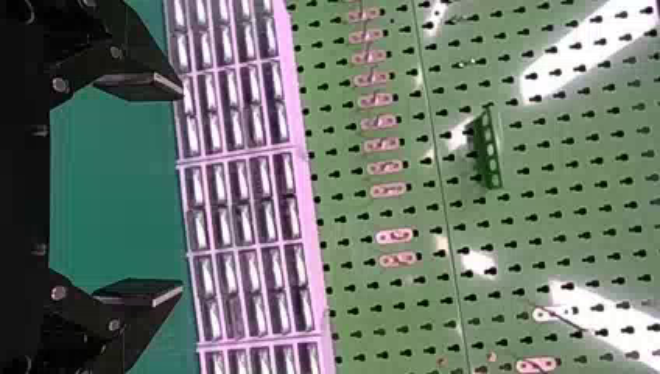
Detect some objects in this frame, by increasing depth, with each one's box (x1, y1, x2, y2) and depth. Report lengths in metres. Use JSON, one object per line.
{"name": "green pegboard", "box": [51, 0, 198, 374], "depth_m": 0.458}
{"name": "green plastic bracket", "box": [467, 108, 503, 190], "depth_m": 0.678}
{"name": "green pegboard", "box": [290, 0, 660, 374], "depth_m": 0.707}

